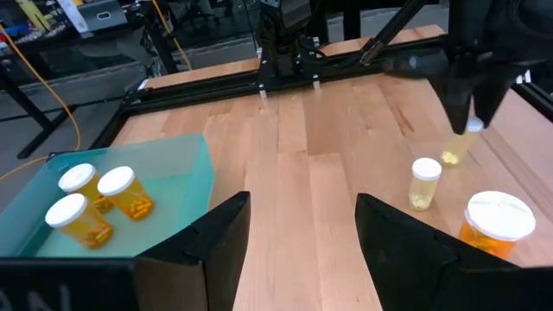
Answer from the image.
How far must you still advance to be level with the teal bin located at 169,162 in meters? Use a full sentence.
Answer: The teal bin lies ahead of the gripper tips, along the gripper axis, by 0.30 metres.
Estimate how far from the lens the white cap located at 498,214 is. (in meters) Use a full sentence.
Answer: The white cap located at 498,214 lies at roughly 0.23 metres from the camera.
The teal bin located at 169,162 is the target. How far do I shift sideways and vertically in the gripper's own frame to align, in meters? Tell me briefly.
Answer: Move the gripper 0.18 metres left and 0.10 metres down.
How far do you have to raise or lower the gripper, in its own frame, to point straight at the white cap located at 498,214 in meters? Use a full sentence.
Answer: Seen from the wrist camera, the white cap located at 498,214 sits off the gripper axis vertically, at 0.07 metres down.
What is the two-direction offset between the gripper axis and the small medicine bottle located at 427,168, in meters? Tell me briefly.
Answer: Go 0.14 metres right and 0.05 metres down.
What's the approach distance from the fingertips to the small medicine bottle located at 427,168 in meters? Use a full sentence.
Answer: The small medicine bottle located at 427,168 lies ahead of the gripper tips, along the gripper axis, by 0.17 metres.
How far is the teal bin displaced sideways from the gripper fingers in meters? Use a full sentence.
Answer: Laterally, the teal bin lies away from the gripper tips by 0.18 metres left.
